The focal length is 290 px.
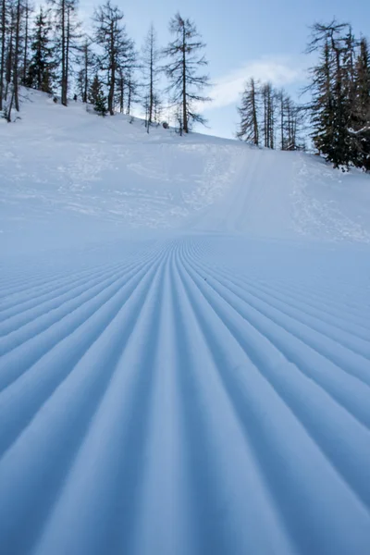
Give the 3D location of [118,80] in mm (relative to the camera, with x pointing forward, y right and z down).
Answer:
(22328, -5155, -15394)

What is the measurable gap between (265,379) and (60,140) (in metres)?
17.0

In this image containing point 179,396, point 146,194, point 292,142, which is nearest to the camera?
point 179,396

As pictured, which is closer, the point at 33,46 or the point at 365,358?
the point at 365,358

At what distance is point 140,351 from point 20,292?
176 centimetres

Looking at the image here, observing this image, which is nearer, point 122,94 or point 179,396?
point 179,396

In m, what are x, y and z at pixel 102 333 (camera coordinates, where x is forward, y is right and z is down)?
(1.68, -0.49, 0.33)

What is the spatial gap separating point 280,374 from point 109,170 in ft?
45.7

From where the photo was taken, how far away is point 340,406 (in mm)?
1020

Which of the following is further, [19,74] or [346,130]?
[19,74]

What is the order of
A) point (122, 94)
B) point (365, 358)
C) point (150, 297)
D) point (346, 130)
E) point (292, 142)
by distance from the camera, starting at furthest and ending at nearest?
point (292, 142) → point (122, 94) → point (346, 130) → point (150, 297) → point (365, 358)

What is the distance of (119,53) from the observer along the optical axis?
2098 centimetres

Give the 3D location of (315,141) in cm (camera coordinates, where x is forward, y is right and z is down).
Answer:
(1809, 827, -862)

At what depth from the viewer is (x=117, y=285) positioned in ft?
9.87

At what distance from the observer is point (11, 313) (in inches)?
80.3

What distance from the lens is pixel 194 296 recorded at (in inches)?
104

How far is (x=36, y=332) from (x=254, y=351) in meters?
1.25

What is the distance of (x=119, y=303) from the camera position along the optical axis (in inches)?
92.0

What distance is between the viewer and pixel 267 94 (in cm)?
2889

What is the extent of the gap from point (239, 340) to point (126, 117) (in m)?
23.3

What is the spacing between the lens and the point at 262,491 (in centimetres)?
67

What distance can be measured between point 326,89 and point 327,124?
1872 millimetres

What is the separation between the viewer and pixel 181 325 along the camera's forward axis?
1.87 meters
